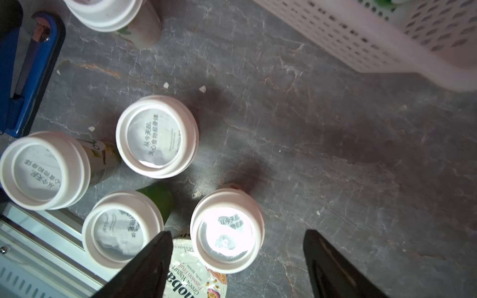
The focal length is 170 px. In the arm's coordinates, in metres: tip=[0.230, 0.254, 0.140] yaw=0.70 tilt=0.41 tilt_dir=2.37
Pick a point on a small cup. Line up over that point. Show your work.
Small cup: pixel (227, 221)
Spot straight below the gripper: (239, 201)
Offset right in the picture ≈ -0.010 m
Offset up in the picture ≈ -0.019 m
Picture right, in the arm's axes = (cos(yaw), sin(yaw)) = (cos(0.70), sin(0.70)) = (0.765, 0.644)
Picture up, in the arm's axes = (-sin(yaw), cos(yaw)) = (-0.644, 0.765)
Move = offset right * picture right + offset up * picture up = -0.010 * (0.765, 0.644) + (-0.019) * (-0.644, 0.765) = (0.005, -0.021) m
Goal = tip + move = (0.230, 0.254) + (0.005, -0.021) = (0.235, 0.233) m
Distance to move = sqrt(0.005^2 + (-0.021)^2) = 0.022 m
Lined up before the move (within 0.02 m)? 0.022 >= 0.02, so no
